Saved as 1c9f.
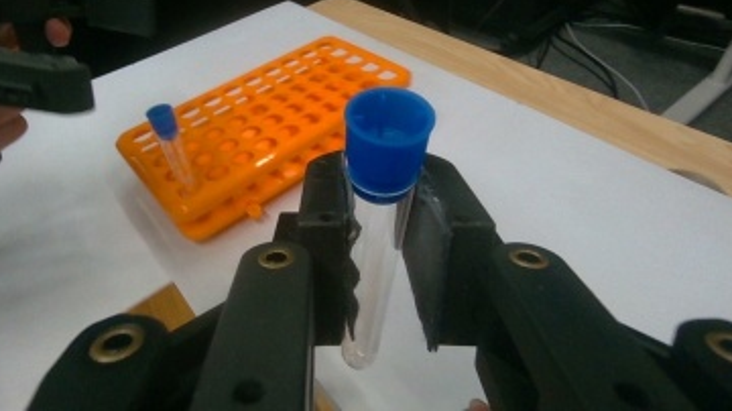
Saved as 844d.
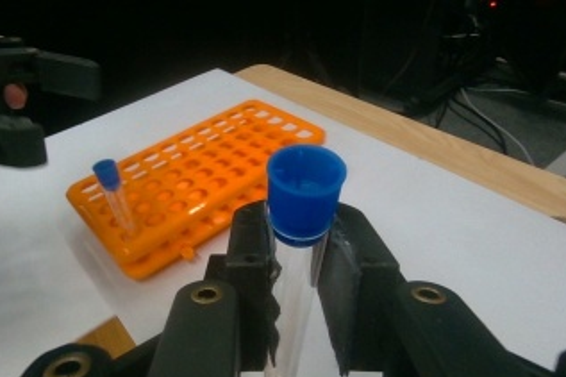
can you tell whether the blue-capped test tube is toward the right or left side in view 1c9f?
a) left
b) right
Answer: a) left
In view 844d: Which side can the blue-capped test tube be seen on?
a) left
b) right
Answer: a) left
